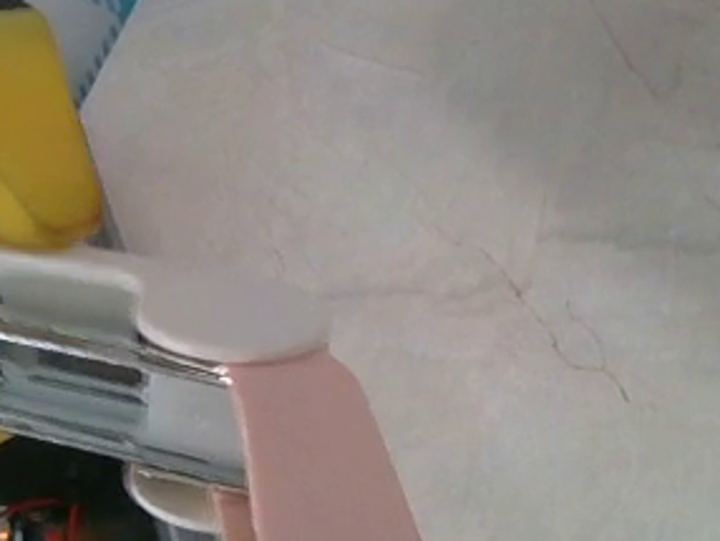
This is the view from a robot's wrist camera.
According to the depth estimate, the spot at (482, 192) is 31.8 centimetres from the camera.
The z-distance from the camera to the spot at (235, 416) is 12.3 centimetres.
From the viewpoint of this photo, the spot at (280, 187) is 41.8 centimetres away.
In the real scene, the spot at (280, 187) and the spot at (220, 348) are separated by 29.9 centimetres, point to point.
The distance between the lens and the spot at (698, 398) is 23.7 centimetres.
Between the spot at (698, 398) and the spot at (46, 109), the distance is 16.5 centimetres.
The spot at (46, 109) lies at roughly 14.7 centimetres from the camera.
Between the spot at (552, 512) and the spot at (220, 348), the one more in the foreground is the spot at (220, 348).
